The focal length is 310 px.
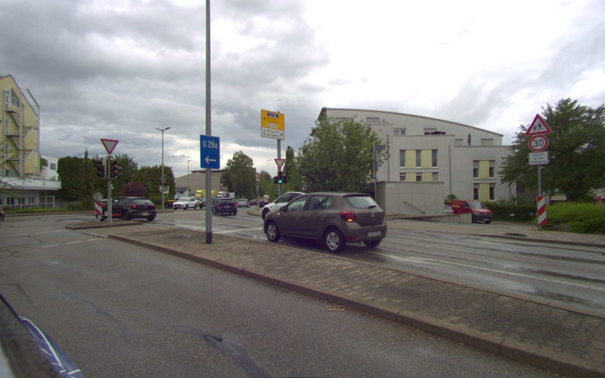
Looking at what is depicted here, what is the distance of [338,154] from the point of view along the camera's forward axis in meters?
20.5

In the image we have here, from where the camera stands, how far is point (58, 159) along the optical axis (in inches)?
2439

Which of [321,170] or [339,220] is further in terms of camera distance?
[321,170]

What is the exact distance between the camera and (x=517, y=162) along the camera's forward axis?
104 feet

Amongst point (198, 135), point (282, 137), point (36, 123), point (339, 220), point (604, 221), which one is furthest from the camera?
point (36, 123)

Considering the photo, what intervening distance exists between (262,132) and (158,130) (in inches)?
730

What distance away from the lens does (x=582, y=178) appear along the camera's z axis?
28980 mm

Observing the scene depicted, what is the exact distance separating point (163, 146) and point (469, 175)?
119ft

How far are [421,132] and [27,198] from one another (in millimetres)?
56664

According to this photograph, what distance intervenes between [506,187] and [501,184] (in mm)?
793

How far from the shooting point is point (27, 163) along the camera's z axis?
4622cm

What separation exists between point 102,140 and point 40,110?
43474 mm

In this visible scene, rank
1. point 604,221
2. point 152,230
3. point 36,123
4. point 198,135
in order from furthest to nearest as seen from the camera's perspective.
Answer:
point 36,123
point 152,230
point 604,221
point 198,135

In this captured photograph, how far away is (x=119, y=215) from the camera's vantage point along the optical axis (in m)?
17.8

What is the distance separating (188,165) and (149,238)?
5378 cm

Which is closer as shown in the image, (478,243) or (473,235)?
(478,243)

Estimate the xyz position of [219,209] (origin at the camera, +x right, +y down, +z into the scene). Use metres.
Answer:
(-6.05, 1.60, 24.35)

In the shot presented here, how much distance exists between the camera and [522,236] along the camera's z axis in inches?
392

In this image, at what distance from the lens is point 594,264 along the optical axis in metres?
10.4

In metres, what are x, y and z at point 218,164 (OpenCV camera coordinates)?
(-2.22, -0.62, 8.75)

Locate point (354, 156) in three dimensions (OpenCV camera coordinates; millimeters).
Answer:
(3584, -1948, 20049)

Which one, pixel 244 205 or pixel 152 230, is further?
pixel 244 205

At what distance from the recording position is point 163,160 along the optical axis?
34.1m
